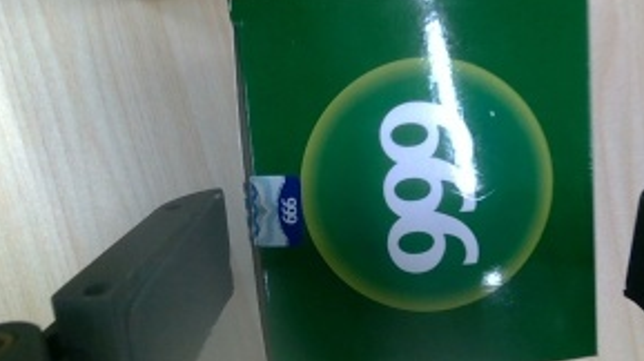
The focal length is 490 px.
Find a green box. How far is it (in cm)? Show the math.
Position in the image: (415, 81)
Opposite edges: (250, 193), (589, 165)
Span in pixels = sqrt((589 - 250)^2 + (193 - 165)^2) = 340 px
Physical span ≈ 7.4 cm
Depth = focal length * physical span / span in pixels = 490 * 7.4 / 340 = 10.7 cm
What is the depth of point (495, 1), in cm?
10.2
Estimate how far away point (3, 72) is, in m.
0.167
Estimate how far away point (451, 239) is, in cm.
10.6
